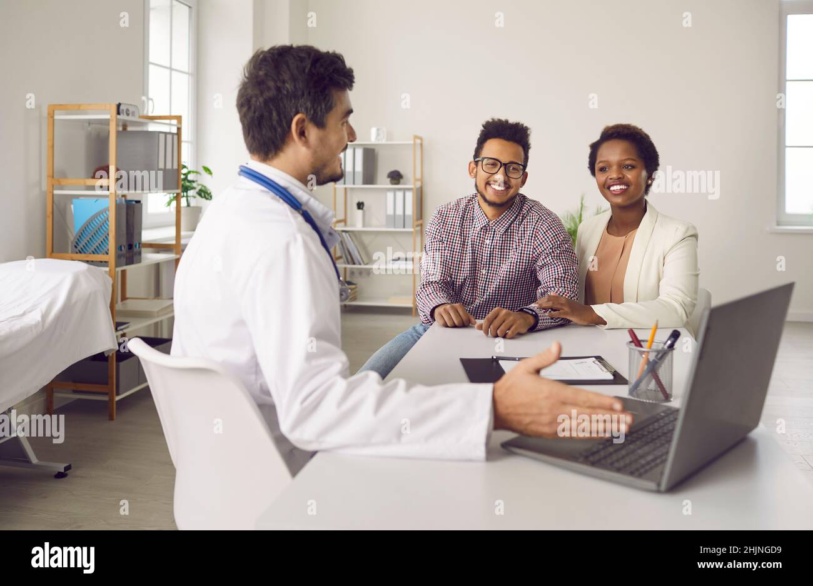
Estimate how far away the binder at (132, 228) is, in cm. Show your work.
Endpoints: (133, 199), (133, 264)
Physical span ≈ 30.4 cm
Apparent span = 264 - 199 = 65 px
Focal length ≈ 720 px
Distance from the camera = focal length × physical span / apparent span = 720 × 30.4 / 65 = 336.7 cm
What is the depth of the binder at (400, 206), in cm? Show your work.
Endpoints: (400, 190), (399, 228)
Physical span ≈ 31.6 cm
Apparent span = √((400 - 399)² + (228 - 190)²) = 38 px
Distance from the camera = focal length × physical span / apparent span = 720 × 31.6 / 38 = 598.7 cm
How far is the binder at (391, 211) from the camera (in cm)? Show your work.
Endpoints: (390, 190), (390, 228)
Physical span ≈ 31.7 cm
Apparent span = 228 - 190 = 38 px
Distance from the camera = focal length × physical span / apparent span = 720 × 31.7 / 38 = 600.6 cm
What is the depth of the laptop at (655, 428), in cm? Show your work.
Endpoints: (529, 456), (794, 284)
Physical span ≈ 42.1 cm
Apparent span = √((794 - 529)² + (456 - 284)²) = 316 px
Distance from the camera = focal length × physical span / apparent span = 720 × 42.1 / 316 = 95.9 cm
